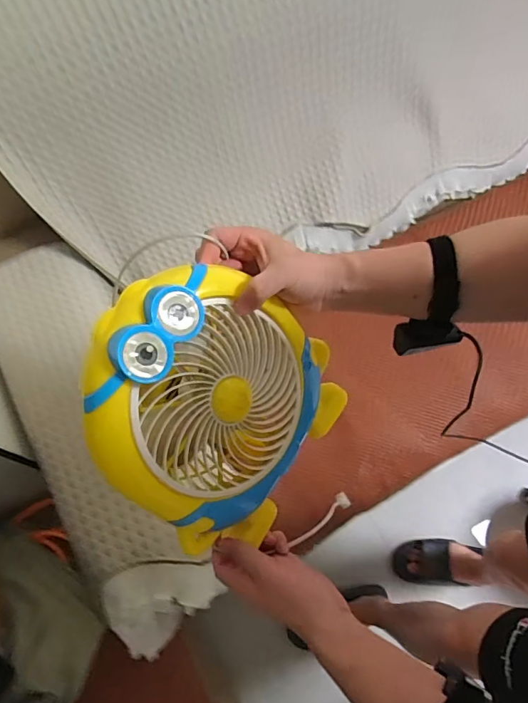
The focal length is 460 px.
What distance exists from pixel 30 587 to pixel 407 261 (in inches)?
32.98

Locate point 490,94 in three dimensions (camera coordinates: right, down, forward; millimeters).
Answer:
(712, -796, 1541)

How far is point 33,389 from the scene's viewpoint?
79.4 cm

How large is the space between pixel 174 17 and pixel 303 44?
25.6cm

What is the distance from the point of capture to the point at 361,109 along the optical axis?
1092mm

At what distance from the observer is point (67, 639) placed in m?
0.775

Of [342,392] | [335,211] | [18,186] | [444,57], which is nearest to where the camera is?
[342,392]

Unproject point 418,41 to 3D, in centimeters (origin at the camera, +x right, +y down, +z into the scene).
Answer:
(38.5, -76.2, 123.0)

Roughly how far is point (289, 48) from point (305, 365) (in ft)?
2.358

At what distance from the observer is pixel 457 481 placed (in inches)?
55.16

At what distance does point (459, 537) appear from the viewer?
1360 millimetres

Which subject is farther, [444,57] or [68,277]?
[444,57]

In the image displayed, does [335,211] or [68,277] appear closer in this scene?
[68,277]

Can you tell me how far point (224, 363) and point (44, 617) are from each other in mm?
695

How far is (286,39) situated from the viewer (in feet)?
2.975

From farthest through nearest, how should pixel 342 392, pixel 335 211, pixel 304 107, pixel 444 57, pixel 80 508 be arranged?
pixel 444 57 → pixel 335 211 → pixel 304 107 → pixel 80 508 → pixel 342 392

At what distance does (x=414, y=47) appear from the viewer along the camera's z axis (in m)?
1.235

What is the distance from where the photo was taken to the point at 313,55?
3.131ft

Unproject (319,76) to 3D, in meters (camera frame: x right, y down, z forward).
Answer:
(0.112, -0.552, 0.995)

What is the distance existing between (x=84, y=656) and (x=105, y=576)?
24.7cm

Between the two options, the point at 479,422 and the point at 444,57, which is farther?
the point at 444,57

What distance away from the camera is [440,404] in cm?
101.6

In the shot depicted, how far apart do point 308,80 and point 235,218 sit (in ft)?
0.991
